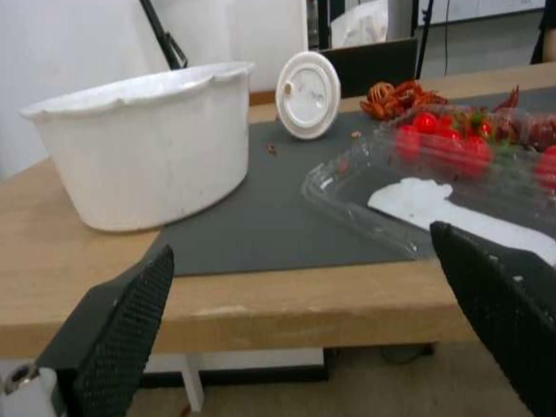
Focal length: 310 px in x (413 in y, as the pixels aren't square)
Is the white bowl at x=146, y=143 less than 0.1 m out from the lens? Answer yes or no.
no
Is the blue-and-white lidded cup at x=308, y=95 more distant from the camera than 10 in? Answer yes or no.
yes
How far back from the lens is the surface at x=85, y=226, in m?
0.317 m
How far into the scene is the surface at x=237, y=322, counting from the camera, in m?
0.185 m
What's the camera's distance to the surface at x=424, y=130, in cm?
30.4 cm
